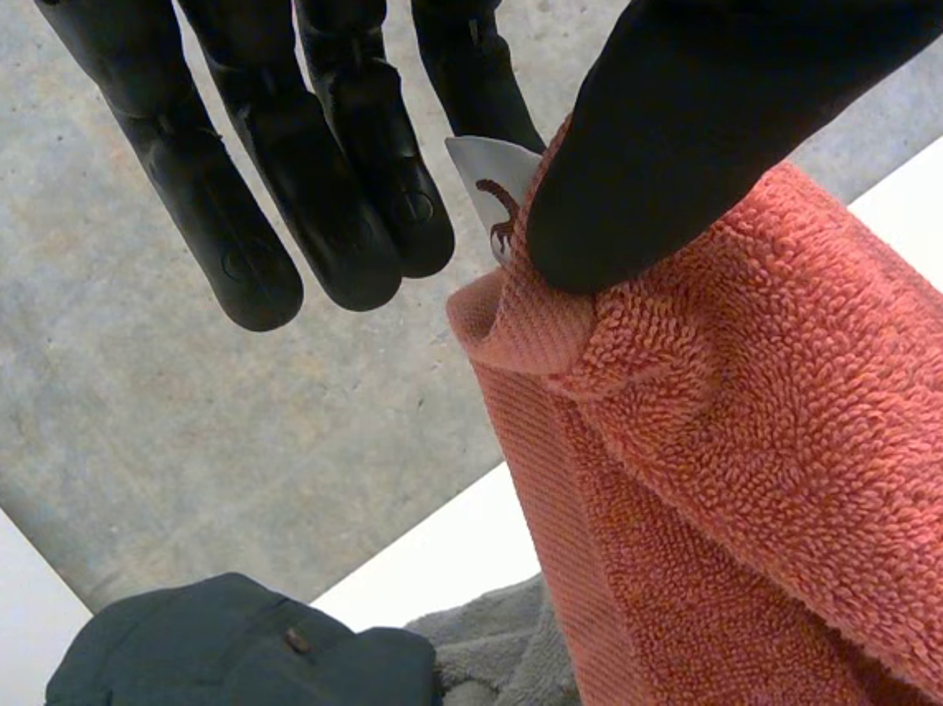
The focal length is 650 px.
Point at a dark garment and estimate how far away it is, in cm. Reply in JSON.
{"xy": [218, 640], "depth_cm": 32.5}
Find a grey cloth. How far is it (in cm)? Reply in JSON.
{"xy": [501, 644], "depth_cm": 34.0}
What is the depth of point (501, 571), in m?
0.49
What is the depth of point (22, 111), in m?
0.55
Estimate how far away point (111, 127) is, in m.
0.57
